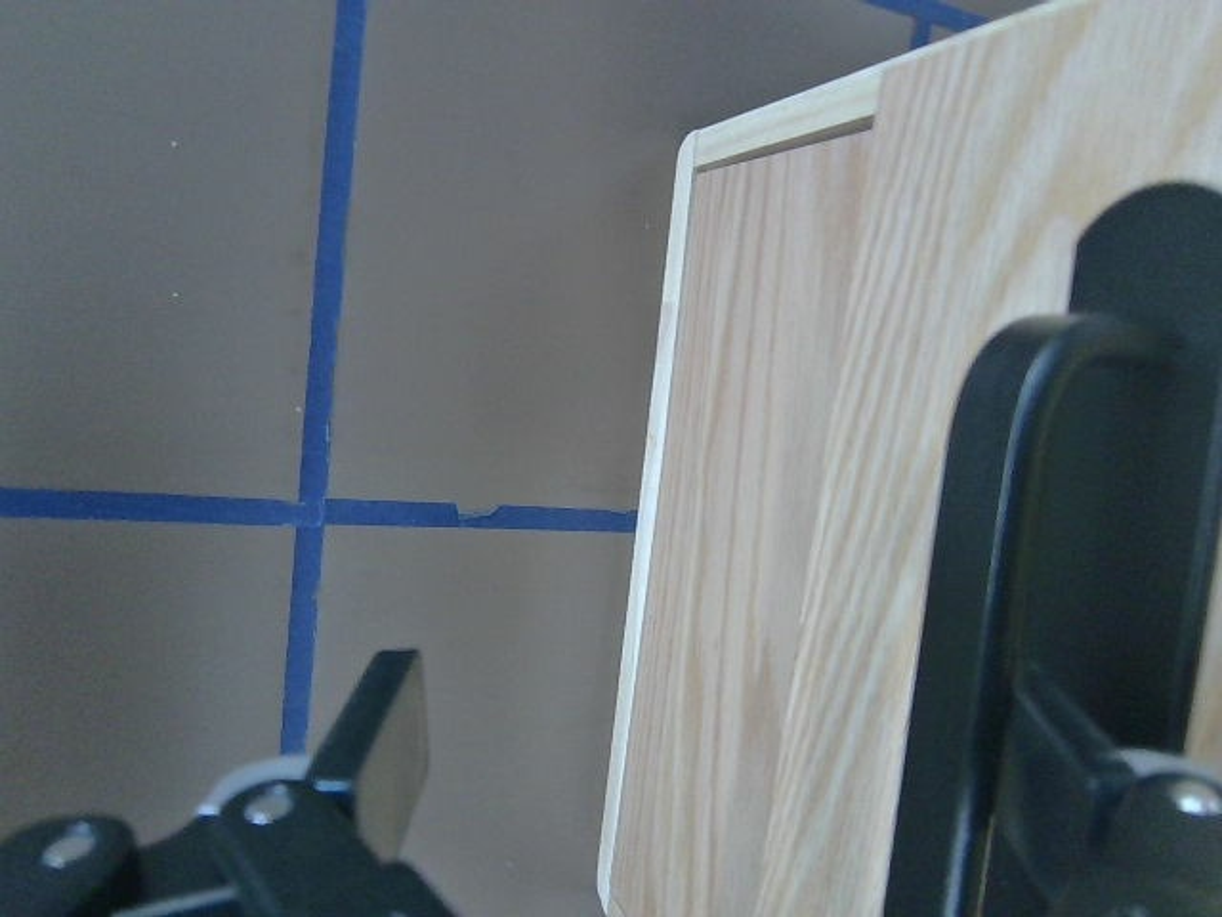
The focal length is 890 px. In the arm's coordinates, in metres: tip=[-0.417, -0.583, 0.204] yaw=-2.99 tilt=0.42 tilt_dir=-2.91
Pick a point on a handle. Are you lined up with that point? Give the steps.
Handle: pixel (993, 574)
Going straight down, the gripper lands at: (457, 477)
Offset right in the image ≈ 0.029 m
Offset up in the image ≈ 0.026 m (measured in the arm's xy plane; from this camera angle, the point appears below the landing spot)
Image right, in the arm's axes = (cos(yaw), sin(yaw)) = (cos(-2.99), sin(-2.99)) = (-0.989, -0.151)
Image up, in the arm's axes = (-sin(yaw), cos(yaw)) = (0.151, -0.989)
Move = offset right × image right + offset up × image up = 0.029 × (-0.989, -0.151) + 0.026 × (0.151, -0.989) = (-0.025, -0.030) m
Target = tip + move = (-0.417, -0.583) + (-0.025, -0.030) = (-0.442, -0.613) m
Length of the move = √((-0.025)² + (-0.030)²) = 0.039 m
Lined up (within 0.02 m)? 0.039 ≥ 0.02, so no
